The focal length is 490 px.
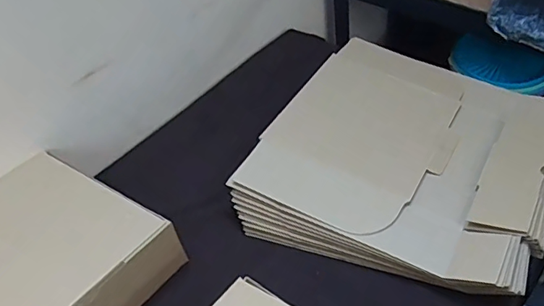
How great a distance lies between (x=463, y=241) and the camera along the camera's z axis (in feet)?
1.71

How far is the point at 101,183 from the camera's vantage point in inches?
24.09

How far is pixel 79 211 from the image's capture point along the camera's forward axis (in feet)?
1.95

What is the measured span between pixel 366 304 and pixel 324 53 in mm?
582

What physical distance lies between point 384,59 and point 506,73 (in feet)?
1.08

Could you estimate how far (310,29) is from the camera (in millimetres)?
965

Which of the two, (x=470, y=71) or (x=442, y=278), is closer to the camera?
(x=442, y=278)

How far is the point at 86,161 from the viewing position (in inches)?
27.28

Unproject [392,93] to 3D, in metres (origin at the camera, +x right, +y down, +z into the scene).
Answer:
(0.177, -0.087, 0.707)

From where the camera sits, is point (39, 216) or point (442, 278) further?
point (39, 216)

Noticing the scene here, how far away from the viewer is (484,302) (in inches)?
19.57

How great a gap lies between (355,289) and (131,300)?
0.24 m

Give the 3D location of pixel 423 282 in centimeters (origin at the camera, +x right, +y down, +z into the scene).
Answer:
(17.1, 14.7, 52.9)

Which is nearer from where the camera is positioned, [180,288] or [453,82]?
[180,288]

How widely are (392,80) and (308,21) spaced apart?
0.29m

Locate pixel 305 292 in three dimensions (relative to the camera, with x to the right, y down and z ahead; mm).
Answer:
(38, 154, 541)

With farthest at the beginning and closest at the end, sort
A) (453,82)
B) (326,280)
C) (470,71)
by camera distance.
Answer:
(470,71) → (453,82) → (326,280)

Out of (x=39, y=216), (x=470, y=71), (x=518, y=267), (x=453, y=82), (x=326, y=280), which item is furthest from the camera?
(x=470, y=71)

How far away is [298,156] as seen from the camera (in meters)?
0.61

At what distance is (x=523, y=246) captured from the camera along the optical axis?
19.46 inches

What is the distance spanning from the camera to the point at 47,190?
62.2cm

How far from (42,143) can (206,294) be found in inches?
10.93

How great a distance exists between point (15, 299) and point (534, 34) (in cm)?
72.7
